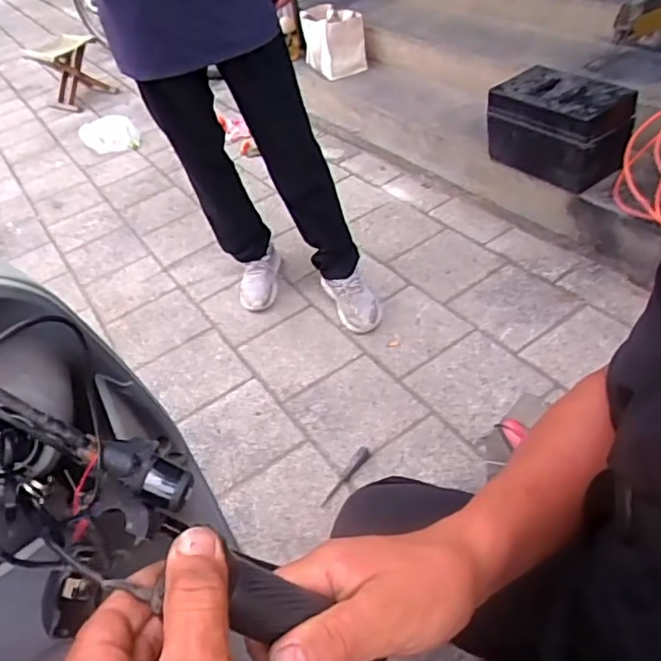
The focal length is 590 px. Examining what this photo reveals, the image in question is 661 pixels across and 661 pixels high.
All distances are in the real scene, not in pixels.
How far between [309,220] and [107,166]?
56.94 inches

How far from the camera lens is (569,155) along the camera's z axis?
1.41 meters

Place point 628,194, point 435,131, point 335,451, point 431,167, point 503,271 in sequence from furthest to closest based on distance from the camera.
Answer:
point 431,167 > point 435,131 > point 503,271 > point 628,194 > point 335,451

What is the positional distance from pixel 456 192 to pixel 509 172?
29.7 cm

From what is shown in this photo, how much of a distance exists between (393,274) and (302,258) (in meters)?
0.29

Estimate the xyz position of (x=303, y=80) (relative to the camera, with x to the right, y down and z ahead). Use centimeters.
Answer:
(-10.8, -98.7, 232.0)

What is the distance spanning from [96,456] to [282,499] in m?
0.85

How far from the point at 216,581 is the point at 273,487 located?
99.2cm

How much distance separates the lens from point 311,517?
1161 millimetres

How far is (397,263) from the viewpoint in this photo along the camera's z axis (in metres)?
1.69

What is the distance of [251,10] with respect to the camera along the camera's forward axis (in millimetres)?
1169

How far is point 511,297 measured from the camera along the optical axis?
4.920 ft

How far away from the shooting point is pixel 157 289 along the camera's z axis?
71.04 inches

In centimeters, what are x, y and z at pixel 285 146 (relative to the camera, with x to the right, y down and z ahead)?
(-10.4, -42.1, 134.6)

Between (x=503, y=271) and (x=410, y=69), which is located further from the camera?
(x=410, y=69)

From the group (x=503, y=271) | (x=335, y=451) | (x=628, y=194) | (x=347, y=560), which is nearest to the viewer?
(x=347, y=560)

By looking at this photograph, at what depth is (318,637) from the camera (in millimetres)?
295

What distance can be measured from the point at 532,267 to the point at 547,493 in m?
1.25

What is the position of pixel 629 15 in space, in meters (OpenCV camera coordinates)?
(0.662, -0.698, 1.301)

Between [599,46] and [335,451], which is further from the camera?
[599,46]

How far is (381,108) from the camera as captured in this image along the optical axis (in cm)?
196.5

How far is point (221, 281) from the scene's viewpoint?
1.77m

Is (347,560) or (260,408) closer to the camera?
(347,560)
